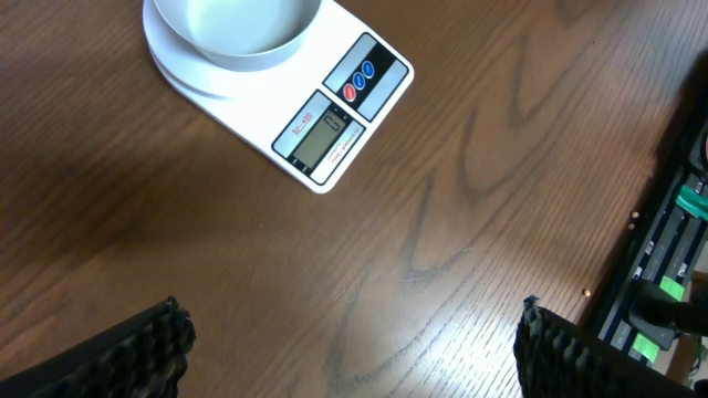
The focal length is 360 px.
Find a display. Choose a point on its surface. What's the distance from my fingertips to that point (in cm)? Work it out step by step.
Where the fingertips would meet: at (353, 326), depth: about 9.5 cm
Display: at (328, 127), depth: about 31.3 cm
Ahead = object depth - fingertip depth = 31.3 - 9.5 = 21.8 cm
Right of the fingertips: about -2.4 cm
Down from the fingertips: about -9.6 cm
Distance = sqrt(ahead^2 + right^2 + down^2) = sqrt(21.8^2 + (-2.4)^2 + (-9.6)^2) = 23.9 cm
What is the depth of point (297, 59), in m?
0.31
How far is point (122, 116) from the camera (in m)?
0.30
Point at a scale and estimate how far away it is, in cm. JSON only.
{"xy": [305, 108], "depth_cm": 30.9}
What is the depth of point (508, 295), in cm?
33.5
